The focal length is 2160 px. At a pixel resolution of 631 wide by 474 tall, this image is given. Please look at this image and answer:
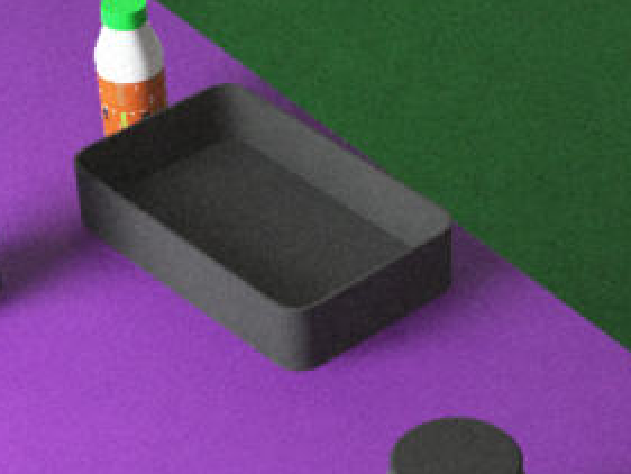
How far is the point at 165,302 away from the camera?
1379 mm

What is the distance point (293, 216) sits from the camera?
1442mm

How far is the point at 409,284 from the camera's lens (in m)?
1.34

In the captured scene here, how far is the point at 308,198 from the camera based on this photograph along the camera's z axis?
1.46 metres

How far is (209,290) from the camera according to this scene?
1.35 metres

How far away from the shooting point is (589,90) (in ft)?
9.52
